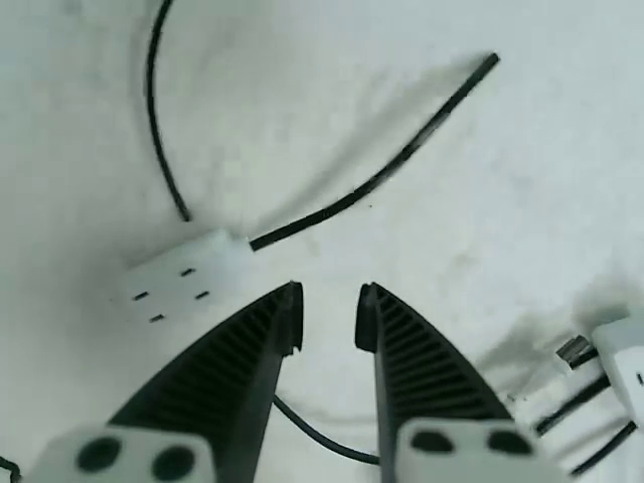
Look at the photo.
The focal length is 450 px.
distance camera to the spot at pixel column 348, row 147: 19.1 centimetres
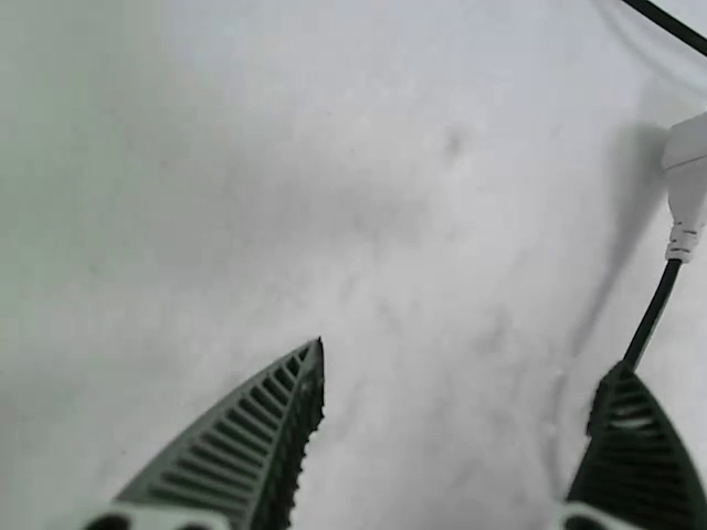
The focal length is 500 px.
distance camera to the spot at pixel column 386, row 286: 17.9 centimetres
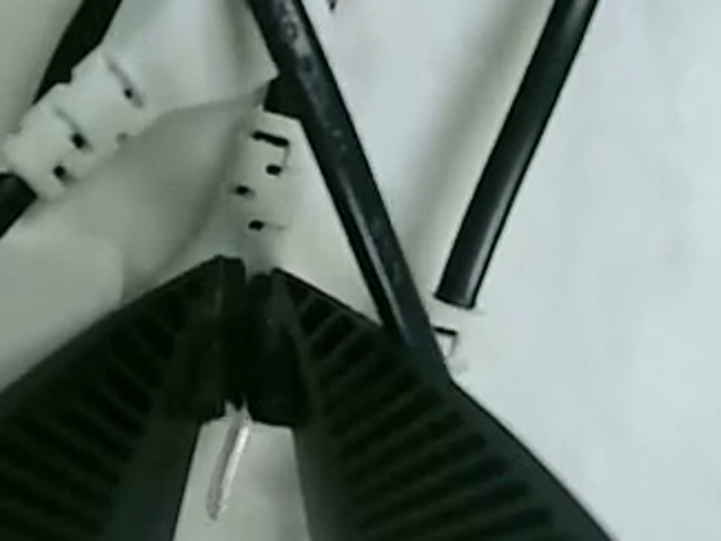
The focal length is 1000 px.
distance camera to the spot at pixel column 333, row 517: 9.3 centimetres
